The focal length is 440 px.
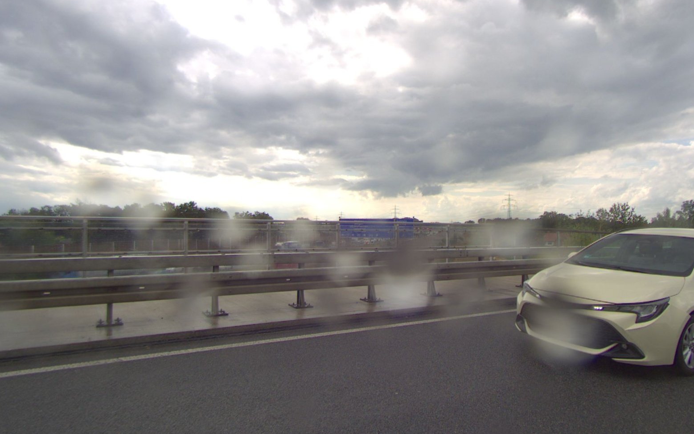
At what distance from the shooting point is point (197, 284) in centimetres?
586

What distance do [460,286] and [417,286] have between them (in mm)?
922

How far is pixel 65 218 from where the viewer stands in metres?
8.01

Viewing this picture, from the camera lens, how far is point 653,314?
16.3 ft

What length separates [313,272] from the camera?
6.76 m

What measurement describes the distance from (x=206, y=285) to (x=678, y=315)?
5.57 m

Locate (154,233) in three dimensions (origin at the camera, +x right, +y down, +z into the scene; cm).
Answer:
(-384, 30, 874)

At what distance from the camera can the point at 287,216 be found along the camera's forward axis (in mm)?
10230

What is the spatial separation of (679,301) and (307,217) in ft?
24.1

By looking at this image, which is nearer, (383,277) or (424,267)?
(383,277)

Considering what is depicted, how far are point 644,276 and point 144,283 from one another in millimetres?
6086

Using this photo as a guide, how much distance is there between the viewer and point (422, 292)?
8067mm

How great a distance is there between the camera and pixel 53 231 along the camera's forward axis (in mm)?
7911

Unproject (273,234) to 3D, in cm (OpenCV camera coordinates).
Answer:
(-170, 39, 1010)

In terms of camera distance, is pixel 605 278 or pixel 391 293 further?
pixel 391 293

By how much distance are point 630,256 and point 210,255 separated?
5.36 metres

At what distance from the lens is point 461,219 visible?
13114 mm

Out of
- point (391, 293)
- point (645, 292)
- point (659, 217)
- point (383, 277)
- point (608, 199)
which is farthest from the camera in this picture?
point (608, 199)

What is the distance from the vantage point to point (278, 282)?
6412 millimetres

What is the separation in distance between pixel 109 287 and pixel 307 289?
3.39 meters

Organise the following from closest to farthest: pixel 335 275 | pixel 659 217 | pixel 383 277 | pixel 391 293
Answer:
pixel 335 275 < pixel 383 277 < pixel 391 293 < pixel 659 217

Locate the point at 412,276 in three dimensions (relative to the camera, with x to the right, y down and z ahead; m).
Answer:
(1.13, 0.99, 7.61)

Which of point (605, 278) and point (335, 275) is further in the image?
point (335, 275)
